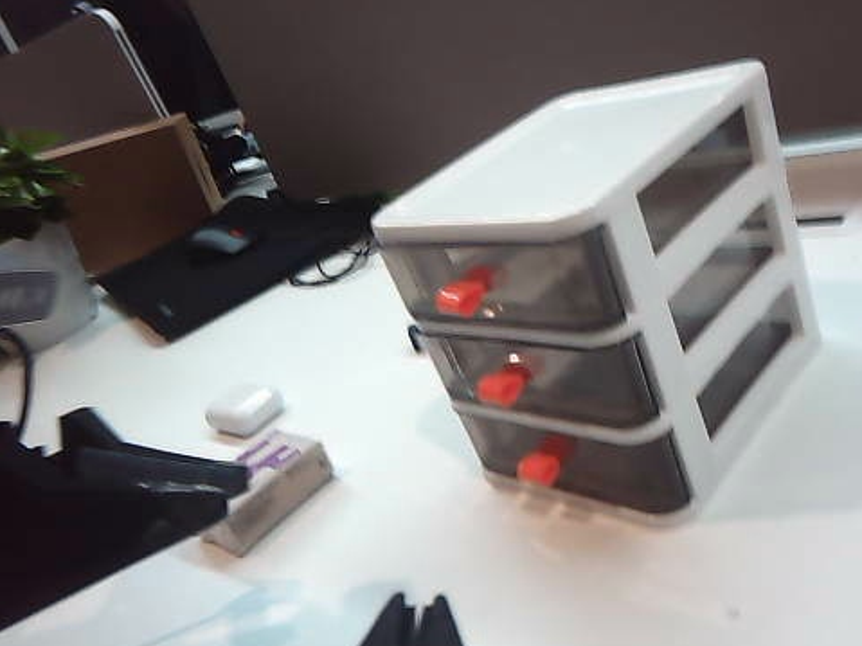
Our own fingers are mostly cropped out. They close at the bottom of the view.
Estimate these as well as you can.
lateral gap from the jaws to the drawer at (556,285) - Right 27 mm.
the drawer at (556,285) forward distance from tips along the gripper's axis - 215 mm.
